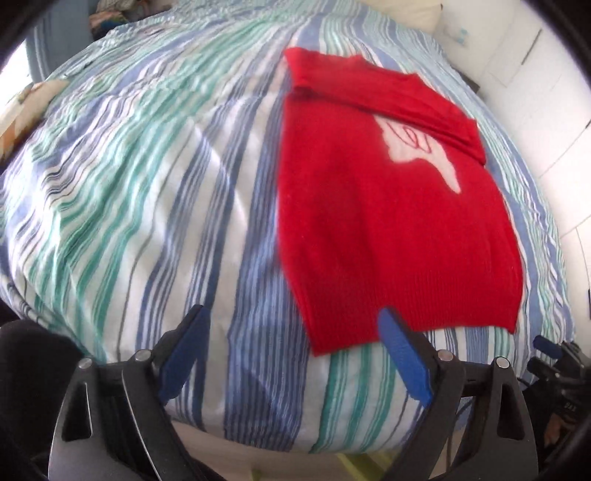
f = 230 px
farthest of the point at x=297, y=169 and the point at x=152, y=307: The point at x=297, y=169.
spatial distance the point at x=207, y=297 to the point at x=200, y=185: 0.086 m.
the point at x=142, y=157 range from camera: 0.164 m.
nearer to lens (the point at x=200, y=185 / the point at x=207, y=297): The point at x=207, y=297.
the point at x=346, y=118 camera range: 0.231 m.
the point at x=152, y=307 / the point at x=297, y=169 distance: 0.151 m.
